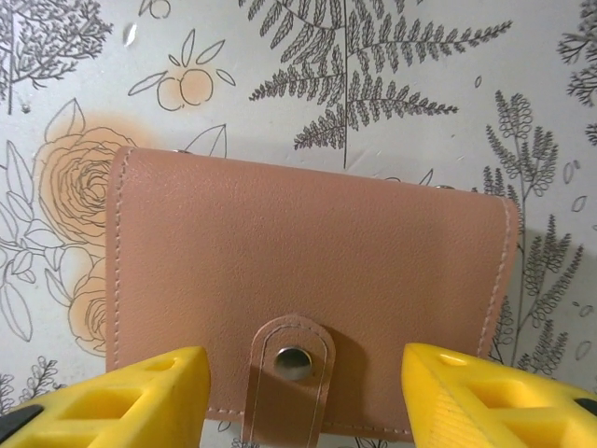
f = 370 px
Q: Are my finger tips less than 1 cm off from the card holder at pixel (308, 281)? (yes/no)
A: no
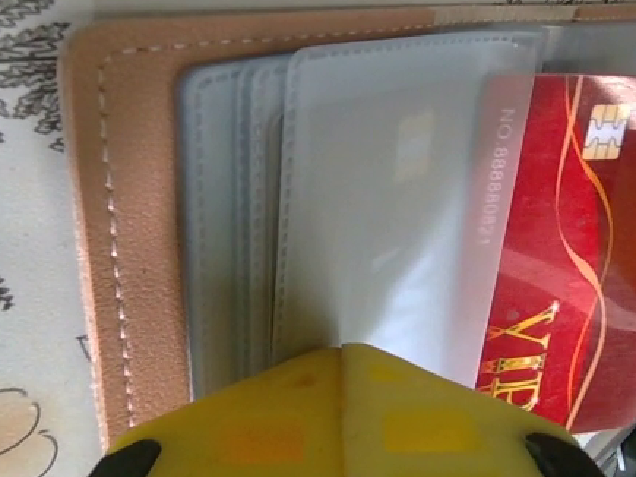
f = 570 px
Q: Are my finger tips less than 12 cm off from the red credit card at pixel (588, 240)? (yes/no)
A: yes
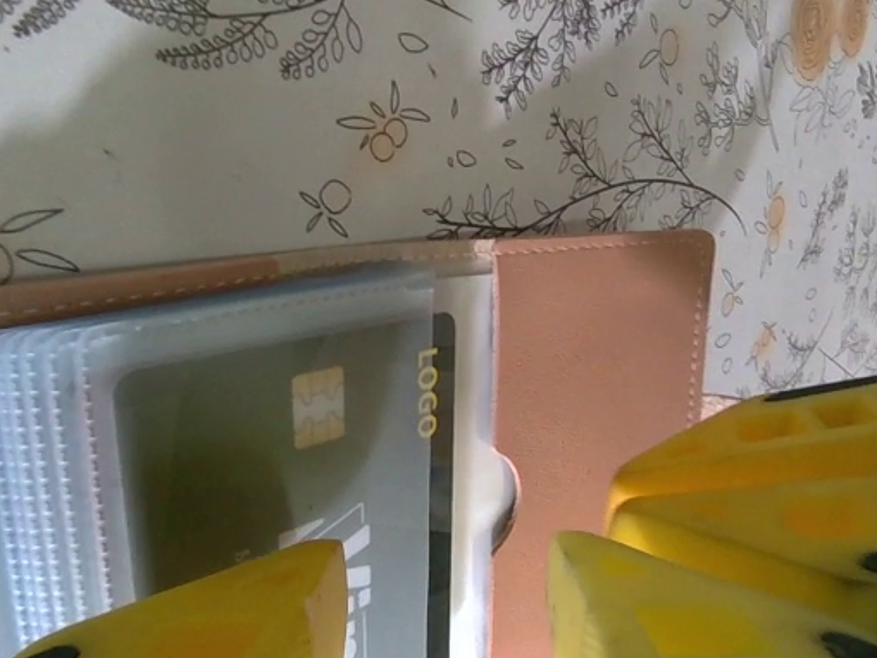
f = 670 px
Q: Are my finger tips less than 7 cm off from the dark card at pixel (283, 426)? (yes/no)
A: yes
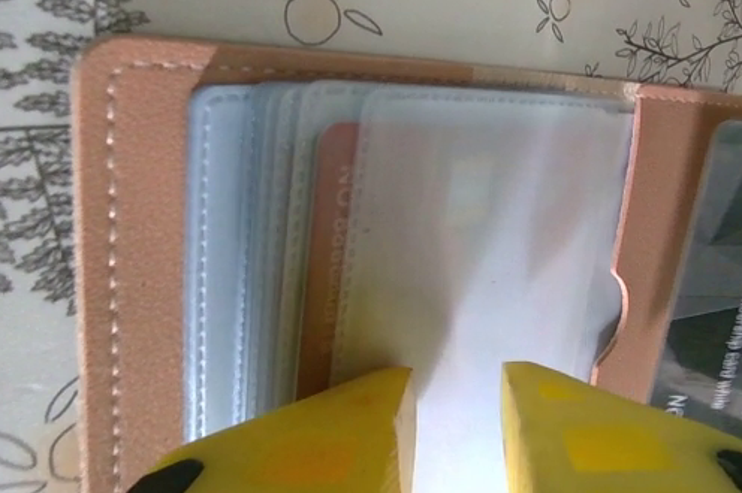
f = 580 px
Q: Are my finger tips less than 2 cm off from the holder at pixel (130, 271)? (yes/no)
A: no
